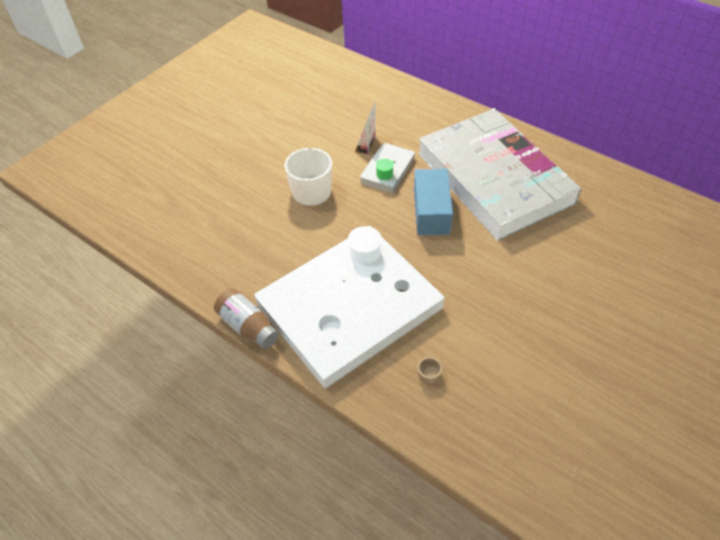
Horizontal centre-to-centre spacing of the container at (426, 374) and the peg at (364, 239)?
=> 8.5 in
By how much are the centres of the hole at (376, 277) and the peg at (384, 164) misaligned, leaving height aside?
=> 9.1 in
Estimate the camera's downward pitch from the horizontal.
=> 52°
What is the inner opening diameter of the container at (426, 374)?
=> 1.1 in
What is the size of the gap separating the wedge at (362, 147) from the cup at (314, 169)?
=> 3.5 in
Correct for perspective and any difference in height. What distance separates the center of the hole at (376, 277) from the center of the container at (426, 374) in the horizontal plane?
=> 6.4 in
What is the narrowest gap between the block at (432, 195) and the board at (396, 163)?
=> 1.2 in
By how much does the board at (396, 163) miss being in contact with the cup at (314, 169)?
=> 2.0 in
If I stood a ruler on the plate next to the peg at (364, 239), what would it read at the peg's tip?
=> 1.1 in
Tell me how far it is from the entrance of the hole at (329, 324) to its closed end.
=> 0.5 in
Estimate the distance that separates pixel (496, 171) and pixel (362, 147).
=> 9.5 in
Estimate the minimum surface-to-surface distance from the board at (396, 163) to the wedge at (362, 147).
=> 0.7 in
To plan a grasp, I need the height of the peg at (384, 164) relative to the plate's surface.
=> 0.9 in
